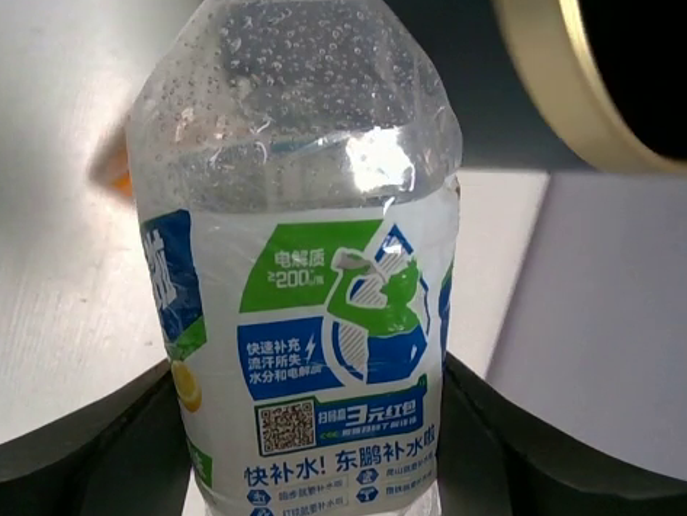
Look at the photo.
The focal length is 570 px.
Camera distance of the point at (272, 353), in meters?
0.099
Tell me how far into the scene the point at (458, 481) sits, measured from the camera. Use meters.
0.111
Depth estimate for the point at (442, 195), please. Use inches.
4.1
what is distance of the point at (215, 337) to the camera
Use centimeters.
9.8
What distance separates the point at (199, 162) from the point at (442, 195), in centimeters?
4.3
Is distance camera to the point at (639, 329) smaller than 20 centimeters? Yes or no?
No
